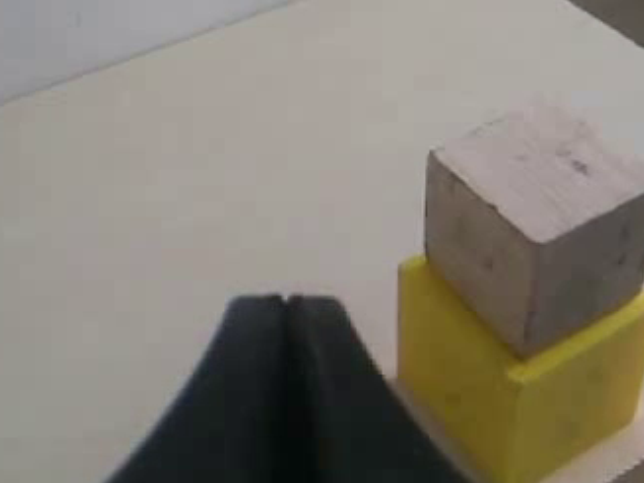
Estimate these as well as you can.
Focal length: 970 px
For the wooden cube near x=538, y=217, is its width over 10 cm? No.
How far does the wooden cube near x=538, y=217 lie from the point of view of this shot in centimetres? 27.6
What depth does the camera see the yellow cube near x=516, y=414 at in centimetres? 30.0
